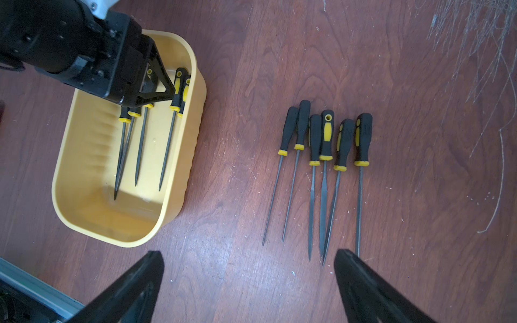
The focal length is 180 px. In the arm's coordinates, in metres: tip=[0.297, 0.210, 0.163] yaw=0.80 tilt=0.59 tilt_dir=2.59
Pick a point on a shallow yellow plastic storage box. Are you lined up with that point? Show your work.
Shallow yellow plastic storage box: pixel (124, 221)
Where the gripper would land: (267, 213)
Gap right in the image ~ -0.196 m
Gap up in the image ~ -0.013 m
Image right, in the arm's axes = (cos(yaw), sin(yaw)) = (cos(0.80), sin(0.80)) = (0.697, 0.717)
Image up, in the arm's axes = (-sin(yaw), cos(yaw)) = (-0.717, 0.697)
Move = gap right * image right + gap up * image up = -0.196 * (0.697, 0.717) + (-0.013) * (-0.717, 0.697) = (-0.127, -0.150) m
Goal = tip + move = (0.297, 0.210) + (-0.127, -0.150) = (0.170, 0.060) m
Distance to move = sqrt((-0.127)**2 + (-0.150)**2) = 0.197 m
Lined up (within 0.02 m)? 0.197 >= 0.02, so no
